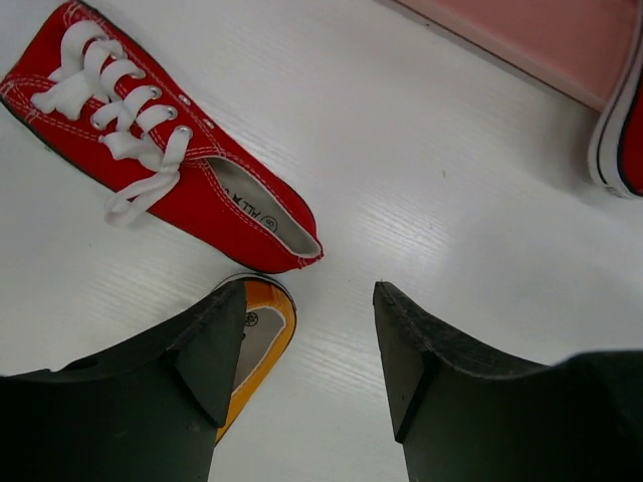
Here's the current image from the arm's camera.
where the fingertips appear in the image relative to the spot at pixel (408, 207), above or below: Below
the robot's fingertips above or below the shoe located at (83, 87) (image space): Below
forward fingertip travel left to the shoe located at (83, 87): 5 inches
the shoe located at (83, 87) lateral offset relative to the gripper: Left 5 inches
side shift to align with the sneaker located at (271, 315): Left 1 inch
